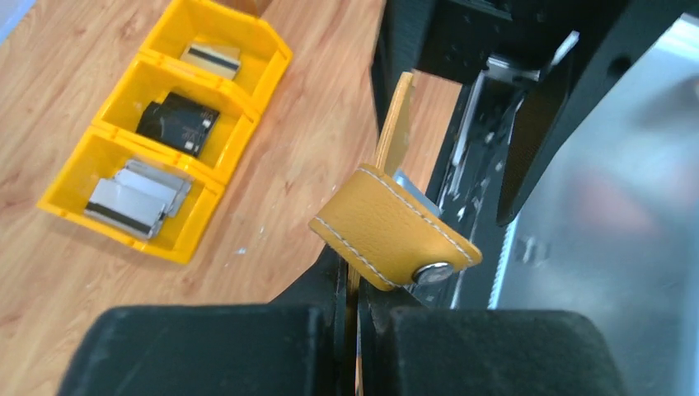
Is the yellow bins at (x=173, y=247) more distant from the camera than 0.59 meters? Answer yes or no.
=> No
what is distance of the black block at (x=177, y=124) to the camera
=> Approximately 0.532 meters
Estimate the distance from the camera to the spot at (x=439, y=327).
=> Approximately 0.033 meters
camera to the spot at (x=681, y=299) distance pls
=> Approximately 0.575 meters
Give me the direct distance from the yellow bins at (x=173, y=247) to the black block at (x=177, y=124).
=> Approximately 0.192 meters
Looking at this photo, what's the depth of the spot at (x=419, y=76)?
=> Approximately 0.623 meters
